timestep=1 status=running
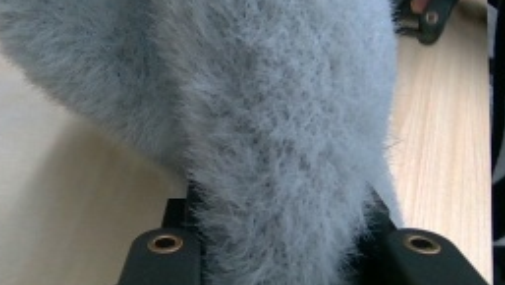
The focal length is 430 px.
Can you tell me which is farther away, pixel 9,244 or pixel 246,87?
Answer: Pixel 9,244.
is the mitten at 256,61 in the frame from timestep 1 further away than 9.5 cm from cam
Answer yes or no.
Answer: No.
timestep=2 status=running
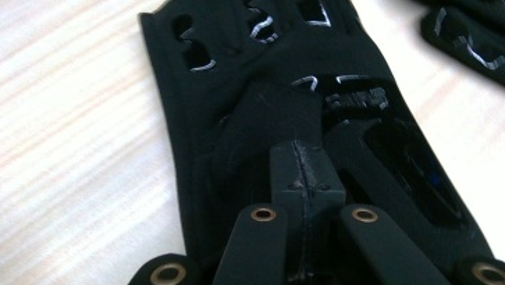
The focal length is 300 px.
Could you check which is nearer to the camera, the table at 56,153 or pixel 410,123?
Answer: Pixel 410,123.
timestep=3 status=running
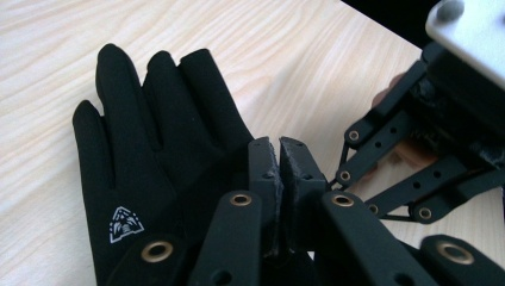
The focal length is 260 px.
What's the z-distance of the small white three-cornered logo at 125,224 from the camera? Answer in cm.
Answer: 12.2 cm.
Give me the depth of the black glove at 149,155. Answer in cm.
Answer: 16.0 cm.
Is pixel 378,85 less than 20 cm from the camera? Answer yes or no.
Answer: No.
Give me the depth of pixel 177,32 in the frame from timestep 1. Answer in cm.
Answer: 7.3 cm.
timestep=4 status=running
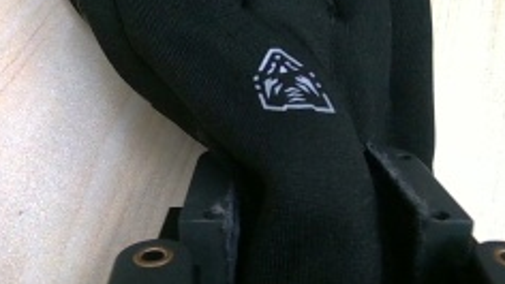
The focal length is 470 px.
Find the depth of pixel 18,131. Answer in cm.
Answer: 11.2 cm.
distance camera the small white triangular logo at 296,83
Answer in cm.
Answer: 8.8 cm.
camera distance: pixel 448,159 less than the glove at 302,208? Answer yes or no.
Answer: No.
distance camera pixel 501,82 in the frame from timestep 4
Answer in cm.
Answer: 14.5 cm.
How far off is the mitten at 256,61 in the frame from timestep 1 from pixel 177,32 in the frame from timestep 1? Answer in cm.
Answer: 1.5 cm.
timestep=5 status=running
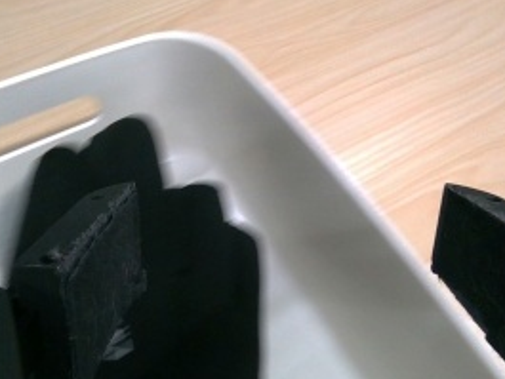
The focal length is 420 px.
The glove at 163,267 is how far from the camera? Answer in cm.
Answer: 21.9 cm.
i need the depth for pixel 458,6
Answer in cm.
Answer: 38.7 cm.
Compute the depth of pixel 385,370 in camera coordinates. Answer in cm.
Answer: 20.7 cm.
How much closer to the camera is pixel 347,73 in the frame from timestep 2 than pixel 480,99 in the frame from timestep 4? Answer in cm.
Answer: 2.4 cm.
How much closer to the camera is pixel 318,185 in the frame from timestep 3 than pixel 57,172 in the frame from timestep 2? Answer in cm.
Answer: 4.9 cm.
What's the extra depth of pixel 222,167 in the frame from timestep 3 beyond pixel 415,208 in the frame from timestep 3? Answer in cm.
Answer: 4.8 cm.
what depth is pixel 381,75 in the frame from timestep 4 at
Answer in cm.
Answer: 11.1 cm.
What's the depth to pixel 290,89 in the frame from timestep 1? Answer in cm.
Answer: 7.0 cm.
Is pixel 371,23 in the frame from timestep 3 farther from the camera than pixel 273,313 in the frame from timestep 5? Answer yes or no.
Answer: Yes.
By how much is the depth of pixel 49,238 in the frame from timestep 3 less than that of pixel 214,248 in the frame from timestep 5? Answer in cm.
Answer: 10.2 cm.
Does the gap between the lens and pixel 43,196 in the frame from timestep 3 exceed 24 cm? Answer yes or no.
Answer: No.
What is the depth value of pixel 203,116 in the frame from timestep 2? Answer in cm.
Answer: 11.2 cm.
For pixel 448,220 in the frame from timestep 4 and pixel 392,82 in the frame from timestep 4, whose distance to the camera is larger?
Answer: Pixel 392,82 in the frame from timestep 4.
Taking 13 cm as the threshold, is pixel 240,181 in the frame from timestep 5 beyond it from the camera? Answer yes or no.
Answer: Yes.
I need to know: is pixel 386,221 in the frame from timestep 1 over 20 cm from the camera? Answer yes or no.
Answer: No.
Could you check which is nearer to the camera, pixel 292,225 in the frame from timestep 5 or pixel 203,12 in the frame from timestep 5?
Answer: Pixel 292,225 in the frame from timestep 5.
